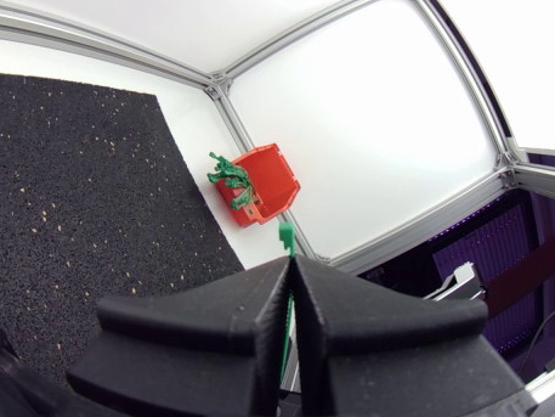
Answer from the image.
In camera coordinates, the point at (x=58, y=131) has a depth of 251 mm.
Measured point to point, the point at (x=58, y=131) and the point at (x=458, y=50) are 1002 mm apart.
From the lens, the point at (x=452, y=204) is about 736 mm away.
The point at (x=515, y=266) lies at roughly 1838 mm from the camera.
